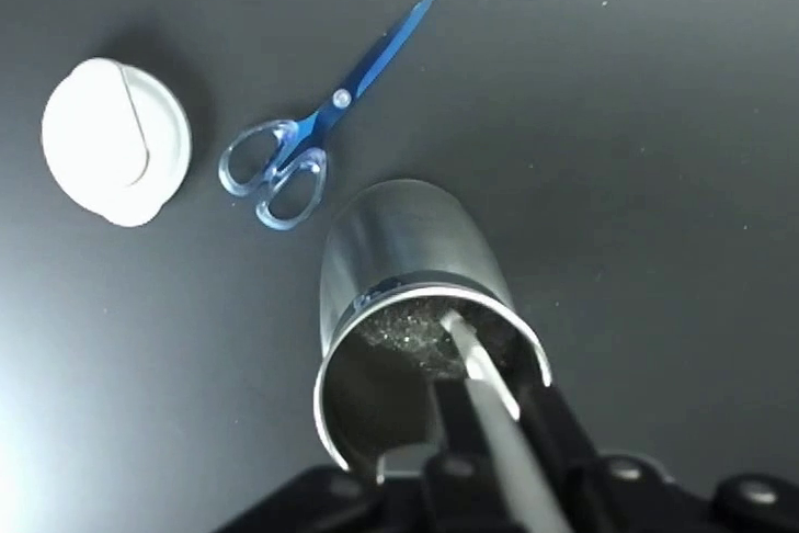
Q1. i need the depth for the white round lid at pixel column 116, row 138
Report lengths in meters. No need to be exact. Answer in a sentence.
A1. The distance between the lens and the white round lid at pixel column 116, row 138 is 0.47 m.

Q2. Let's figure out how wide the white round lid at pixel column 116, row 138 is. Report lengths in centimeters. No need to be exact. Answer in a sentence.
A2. The white round lid at pixel column 116, row 138 is approximately 9 cm in width.

